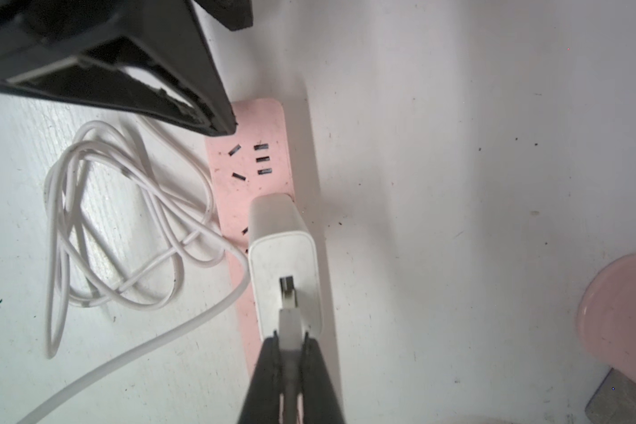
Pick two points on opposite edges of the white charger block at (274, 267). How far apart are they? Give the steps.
True size ≈ 2.6 cm
Endpoints: (250, 270), (317, 263)
Apparent size = √((317 − 250)² + (270 − 263)²) = 67 px
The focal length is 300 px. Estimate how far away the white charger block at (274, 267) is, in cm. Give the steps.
Depth = focal length × true size ÷ apparent size = 300 × 2.6 ÷ 67 = 11.6 cm
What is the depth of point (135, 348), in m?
0.205
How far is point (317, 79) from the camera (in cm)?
18.7
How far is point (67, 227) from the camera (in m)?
0.182
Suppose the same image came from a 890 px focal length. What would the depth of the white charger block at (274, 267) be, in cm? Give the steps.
Depth = focal length × true size ÷ apparent size = 890 × 2.6 ÷ 67 = 34.5 cm
